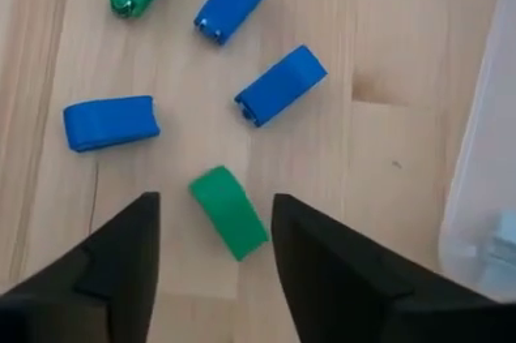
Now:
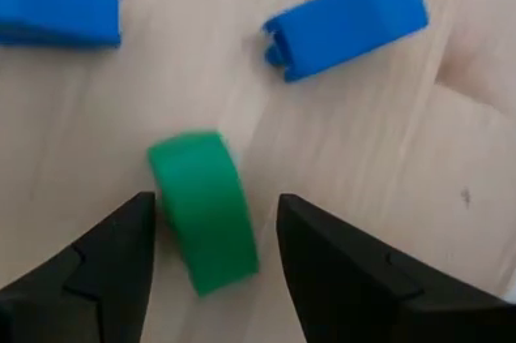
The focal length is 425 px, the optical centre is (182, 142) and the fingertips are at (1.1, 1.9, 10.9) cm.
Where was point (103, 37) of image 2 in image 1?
[151, 131]
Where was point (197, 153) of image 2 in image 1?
[215, 180]
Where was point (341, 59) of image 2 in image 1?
[281, 108]
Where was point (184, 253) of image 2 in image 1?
[223, 236]
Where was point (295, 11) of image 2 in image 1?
[249, 88]
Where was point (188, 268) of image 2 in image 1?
[228, 245]
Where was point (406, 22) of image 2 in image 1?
[312, 78]
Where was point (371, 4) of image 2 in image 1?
[290, 72]
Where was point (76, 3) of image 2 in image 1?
[133, 119]
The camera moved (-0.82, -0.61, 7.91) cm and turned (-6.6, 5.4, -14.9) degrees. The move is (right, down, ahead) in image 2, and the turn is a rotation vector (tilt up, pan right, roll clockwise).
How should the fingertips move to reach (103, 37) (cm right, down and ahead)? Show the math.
Same point in image 1: (151, 131)
Lens distortion: small
Corrected for the turn = (151, 131) rotated by (6.6, -5.4, 14.9) degrees = (121, 69)
Disparity in y = 69 − 37 = 32 px
Pixels from centre = 69 − 142 = -73 px
Depth = (focal length × move down − pixels from centre × move ahead) ÷ disparity = (425 × (-0.61) − (-73) × 7.91) ÷ 32 = (-259.25 − (-577.43)) ÷ 32 = 318.18 ÷ 32 = 9.9 cm
Right of the camera = (x − centre x) × depth ÷ focal length = (103 − 182) × 9.9 ÷ 425 = -1.8 cm
Down from the camera = (y − centre y) × depth ÷ focal length = (37 − 142) × 9.9 ÷ 425 = -2.4 cm
Offset = (right, down, depth) − fingertips = (-1.8, -2.4, 9.9) − (1.1, 1.9, 10.9) = (-2.9, -4.3, -1.0) cm
Between the fingers? no
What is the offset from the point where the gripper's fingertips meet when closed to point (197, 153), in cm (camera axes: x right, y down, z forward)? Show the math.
Same point in image 1: (215, 180)
Lens distortion: small
Corrected for the turn = (215, 180) rotated by (6.6, -5.4, 14.9) degrees = (171, 133)
Disparity in x = 171 − 197 = -26 px
Pixels from centre = 171 − 182 = -11 px
Depth = (focal length × move right − pixels from centre × move ahead) ÷ disparity = (425 × (-0.82) − (-11) × 7.91) ÷ (-26) = (-348.5 − (-87.01)) ÷ (-26) = -261.49 ÷ (-26) = 10.1 cm
Right of the camera = (x − centre x) × depth ÷ focal length = (197 − 182) × 10.1 ÷ 425 = 0.4 cm
Down from the camera = (y − centre y) × depth ÷ focal length = (153 − 142) × 10.1 ÷ 425 = 0.3 cm
Offset = (right, down, depth) − fingertips = (0.4, 0.3, 10.1) − (1.1, 1.9, 10.9) = (-0.7, -1.6, -0.8) cm
Between the fingers? no
